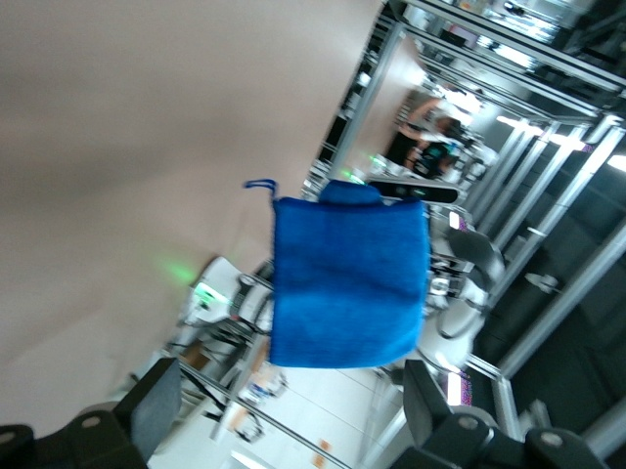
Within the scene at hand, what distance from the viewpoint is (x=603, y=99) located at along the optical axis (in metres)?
1.33

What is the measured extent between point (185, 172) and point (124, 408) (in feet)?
2.25

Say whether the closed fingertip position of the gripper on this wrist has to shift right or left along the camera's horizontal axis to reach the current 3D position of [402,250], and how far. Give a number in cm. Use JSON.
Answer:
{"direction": "right", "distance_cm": 8.5}

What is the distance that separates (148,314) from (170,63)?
57.9 cm

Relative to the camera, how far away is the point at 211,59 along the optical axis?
646 mm

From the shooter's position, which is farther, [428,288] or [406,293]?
[428,288]

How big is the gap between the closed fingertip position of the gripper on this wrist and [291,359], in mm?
163

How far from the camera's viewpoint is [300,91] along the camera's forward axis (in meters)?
1.10

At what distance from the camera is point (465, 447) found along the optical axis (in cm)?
9.5

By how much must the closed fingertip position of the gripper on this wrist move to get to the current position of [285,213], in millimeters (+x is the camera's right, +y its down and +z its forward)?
(-16, -83, 155)

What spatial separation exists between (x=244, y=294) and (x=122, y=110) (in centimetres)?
65.8

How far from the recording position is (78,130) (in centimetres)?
47.2

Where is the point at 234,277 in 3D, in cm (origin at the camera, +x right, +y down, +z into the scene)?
(-23.8, 11.2, 110.5)

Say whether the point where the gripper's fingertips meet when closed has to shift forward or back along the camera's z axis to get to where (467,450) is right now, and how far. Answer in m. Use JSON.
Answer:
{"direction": "back", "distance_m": 0.071}

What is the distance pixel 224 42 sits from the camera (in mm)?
657

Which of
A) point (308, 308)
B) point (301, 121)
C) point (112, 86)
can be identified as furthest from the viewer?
point (301, 121)

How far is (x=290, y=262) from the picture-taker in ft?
1.04

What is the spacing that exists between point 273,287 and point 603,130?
1520mm

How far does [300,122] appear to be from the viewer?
4.052 feet

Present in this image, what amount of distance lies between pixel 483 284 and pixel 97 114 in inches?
24.68

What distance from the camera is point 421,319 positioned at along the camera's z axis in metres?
0.33

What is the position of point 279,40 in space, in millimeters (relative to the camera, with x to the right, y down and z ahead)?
(-81, -439, 834)

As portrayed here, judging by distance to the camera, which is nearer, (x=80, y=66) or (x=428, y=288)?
(x=80, y=66)

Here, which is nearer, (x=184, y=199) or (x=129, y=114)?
(x=129, y=114)

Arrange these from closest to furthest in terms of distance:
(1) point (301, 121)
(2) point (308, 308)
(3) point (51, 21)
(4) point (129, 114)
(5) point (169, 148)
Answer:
1. (2) point (308, 308)
2. (3) point (51, 21)
3. (4) point (129, 114)
4. (5) point (169, 148)
5. (1) point (301, 121)

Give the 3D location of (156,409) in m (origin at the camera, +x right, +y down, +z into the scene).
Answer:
(-0.055, 0.059, 0.129)

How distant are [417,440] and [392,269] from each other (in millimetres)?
205
